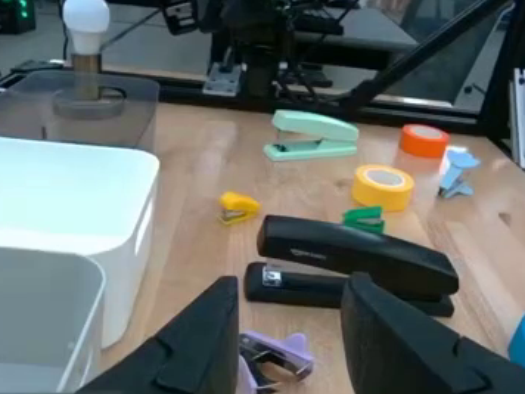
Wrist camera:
Is pulling the black stapler at (x=410, y=269) to the right in the photo a way to move it away from the purple stapler remover at (x=263, y=350)?
yes
To get rid of the black stapler at (x=410, y=269) with a single half-width crop, which side should I cut away, right or left?
right
